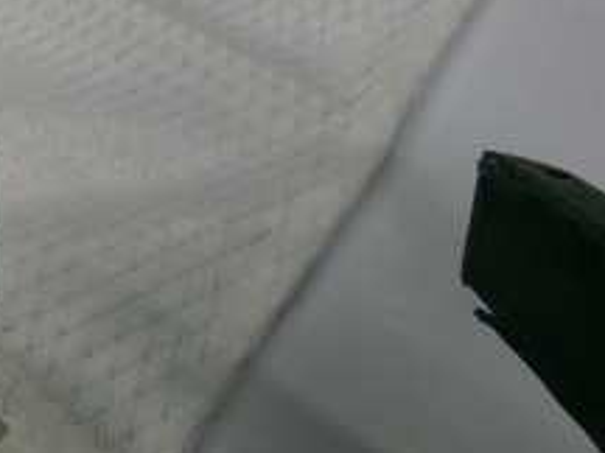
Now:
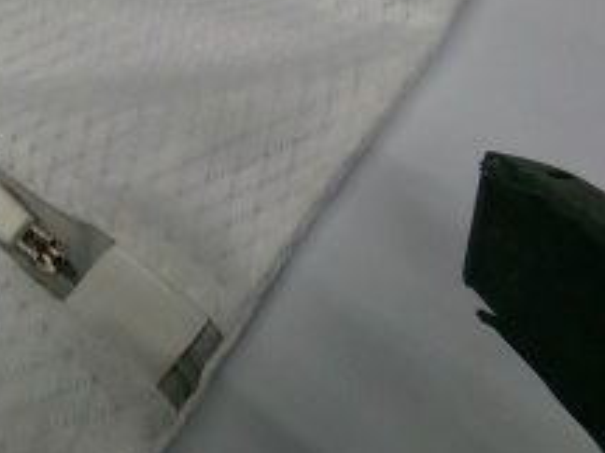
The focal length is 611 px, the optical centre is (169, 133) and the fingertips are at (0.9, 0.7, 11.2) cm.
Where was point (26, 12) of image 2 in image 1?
out of view
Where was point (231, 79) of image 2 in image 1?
[151, 208]
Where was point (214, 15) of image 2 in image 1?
[136, 125]
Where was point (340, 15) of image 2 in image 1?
[274, 125]
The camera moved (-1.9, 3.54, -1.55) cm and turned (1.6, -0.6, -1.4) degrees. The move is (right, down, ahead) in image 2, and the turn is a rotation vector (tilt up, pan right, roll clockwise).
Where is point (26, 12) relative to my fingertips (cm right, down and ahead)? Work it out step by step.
Same point in image 1: out of view, so can't triangulate
Depth by eye: about 17.6 cm
Right of the camera = (x - centre x) * depth / focal length = (26 - 169) * 17.6 / 611 = -4.1 cm
Down from the camera = (y - centre y) * depth / focal length = (12 - 133) * 17.6 / 611 = -3.5 cm
From the fingertips = (right, down, depth) - fingertips = (-4.1, -3.5, 17.6) - (0.9, 0.7, 11.2) = (-5.0, -4.2, 6.4) cm
Would the fingertips close on that exact spot? no
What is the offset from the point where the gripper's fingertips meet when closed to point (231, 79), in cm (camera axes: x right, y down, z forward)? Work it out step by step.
Same point in image 1: (151, 208)
Lens distortion: small
Without the rotation = (151, 208) rotated by (-1.6, 0.6, 1.4) degrees = (155, 225)
Shift in y = 225 - 79 = 146 px
Pixels from centre = 225 - 133 = 92 px
Depth = (focal length * move down - pixels from centre * move ahead) / shift = (611 * 3.54 - 92 * (-1.55)) / 146 = (2162.94 - (-142.6)) / 146 = 2305.54 / 146 = 15.8 cm
Right of the camera = (x - centre x) * depth / focal length = (231 - 169) * 15.8 / 611 = 1.6 cm
Down from the camera = (y - centre y) * depth / focal length = (79 - 133) * 15.8 / 611 = -1.4 cm
From the fingertips = (right, down, depth) - fingertips = (1.6, -1.4, 15.8) - (0.9, 0.7, 11.2) = (0.7, -2.1, 4.6) cm
Would the fingertips close on that exact spot? no
